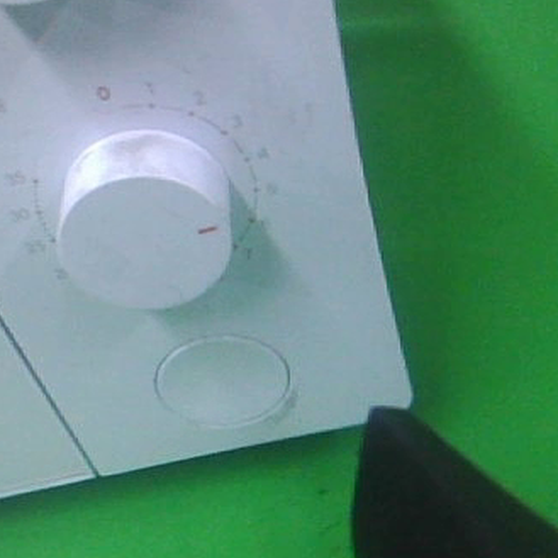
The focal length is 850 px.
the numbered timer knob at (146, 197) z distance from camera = 16.4 cm
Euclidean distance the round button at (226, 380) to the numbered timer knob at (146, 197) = 6.9 cm
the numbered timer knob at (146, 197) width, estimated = 3.4 cm
